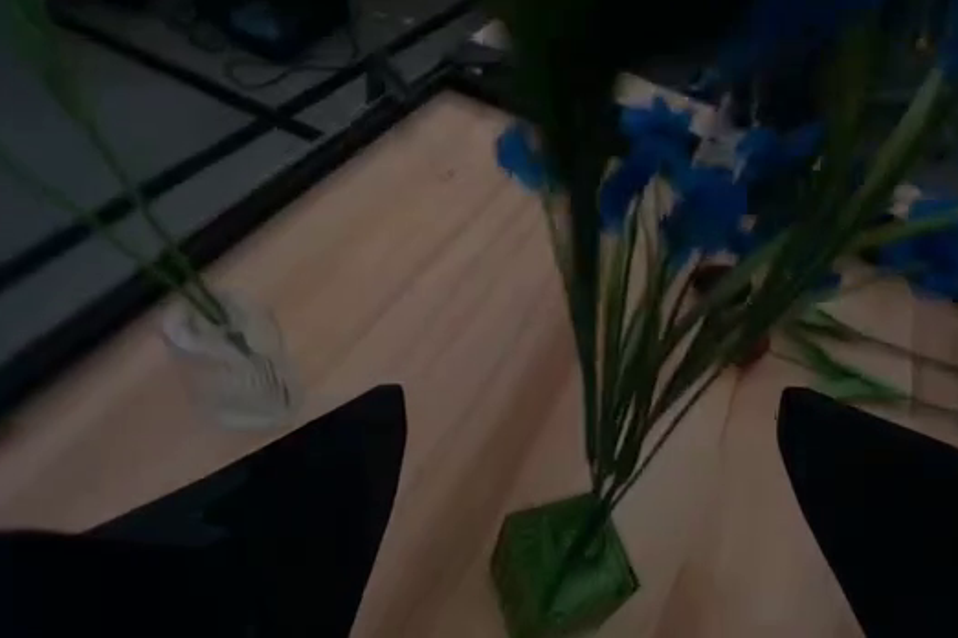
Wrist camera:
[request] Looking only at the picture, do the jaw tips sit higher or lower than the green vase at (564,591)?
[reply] higher
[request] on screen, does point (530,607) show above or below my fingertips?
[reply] below
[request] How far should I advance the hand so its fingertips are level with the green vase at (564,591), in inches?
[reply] 4.4
